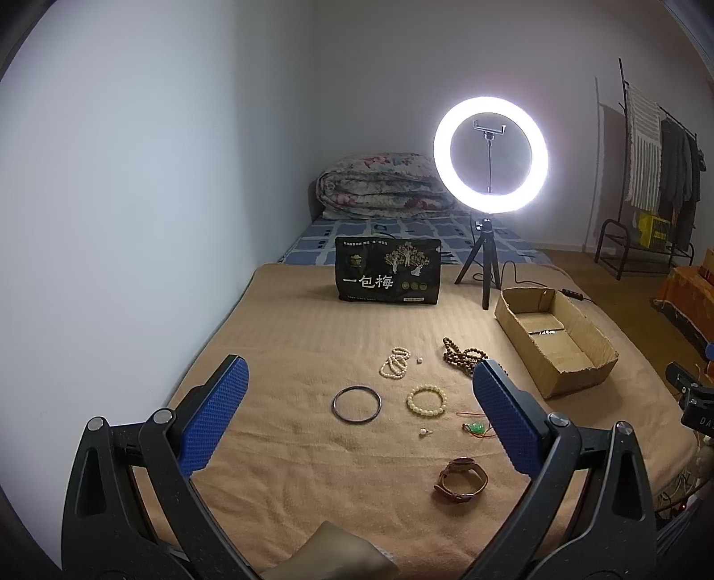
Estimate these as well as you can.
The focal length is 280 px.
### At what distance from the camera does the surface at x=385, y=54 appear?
1248 millimetres

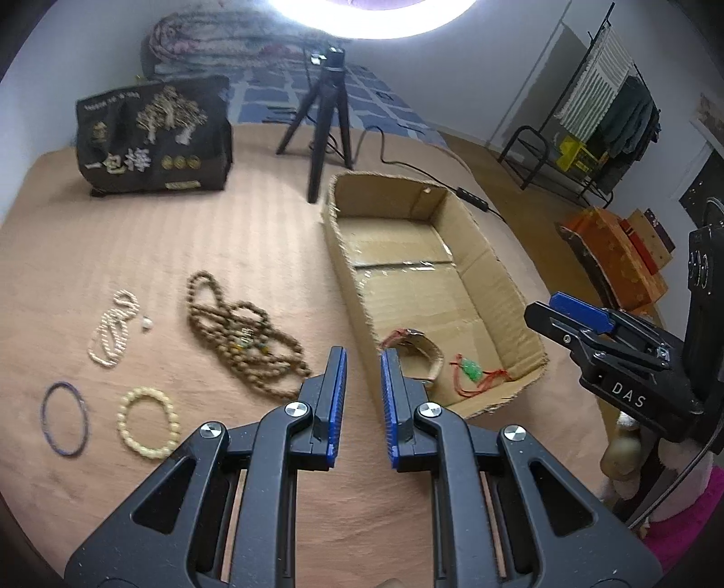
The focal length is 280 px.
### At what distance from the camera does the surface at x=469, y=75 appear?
1316 millimetres

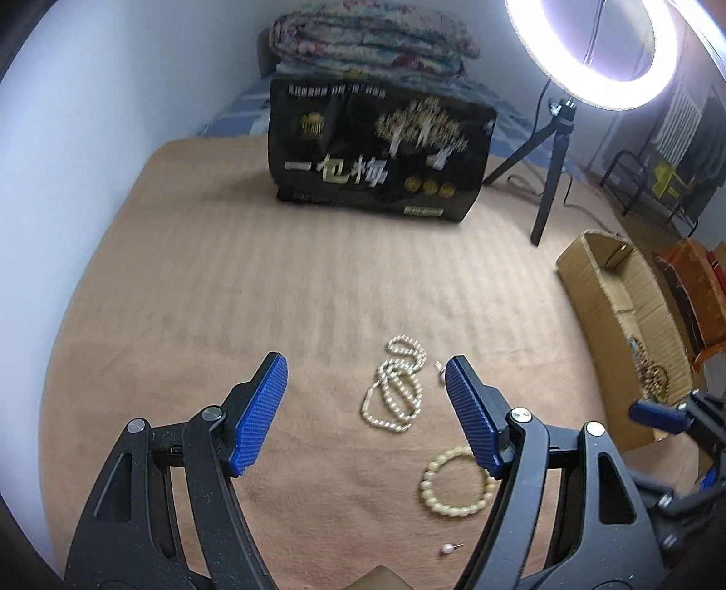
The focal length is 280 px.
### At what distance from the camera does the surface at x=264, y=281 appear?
248 millimetres

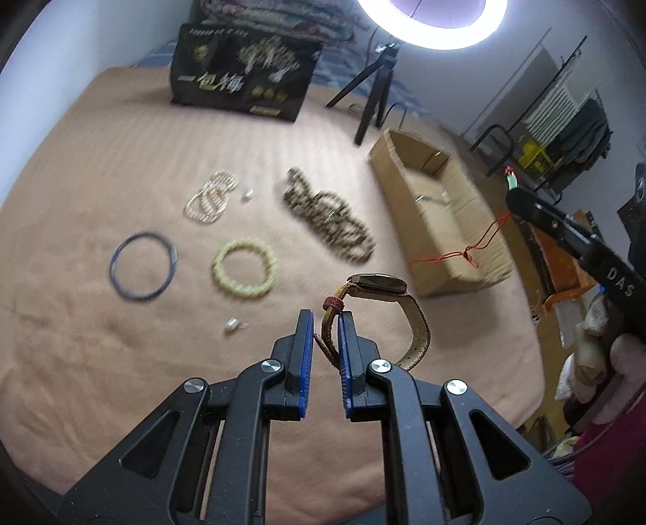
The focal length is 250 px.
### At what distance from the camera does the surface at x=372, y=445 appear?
184 millimetres

